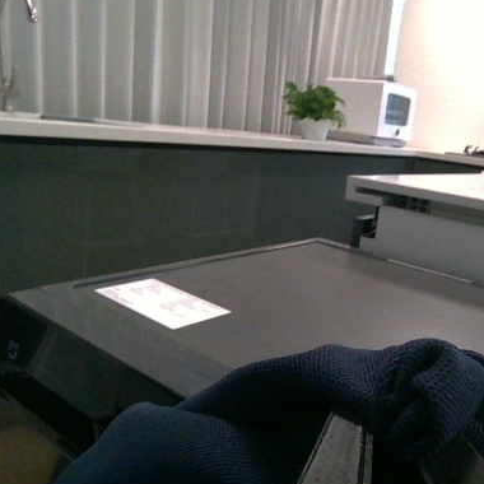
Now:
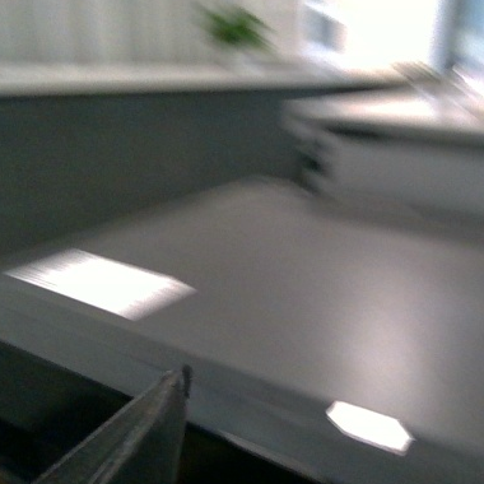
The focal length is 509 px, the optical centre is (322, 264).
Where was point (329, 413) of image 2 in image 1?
hidden
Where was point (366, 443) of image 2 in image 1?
hidden
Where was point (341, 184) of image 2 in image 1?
[390, 242]
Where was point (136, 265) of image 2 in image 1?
[194, 289]
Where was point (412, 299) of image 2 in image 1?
hidden
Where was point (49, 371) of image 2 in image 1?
[109, 360]
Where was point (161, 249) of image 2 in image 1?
[217, 279]
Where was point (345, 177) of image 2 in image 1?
[394, 236]
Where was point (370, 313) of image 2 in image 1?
hidden
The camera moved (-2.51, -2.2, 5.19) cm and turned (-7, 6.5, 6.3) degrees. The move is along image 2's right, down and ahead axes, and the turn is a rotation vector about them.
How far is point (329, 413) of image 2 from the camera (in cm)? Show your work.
Same point in image 1: hidden, so can't triangulate
Depth ≈ 31.0 cm
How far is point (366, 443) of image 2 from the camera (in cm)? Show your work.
Same point in image 1: hidden, so can't triangulate
Depth ≈ 28.7 cm
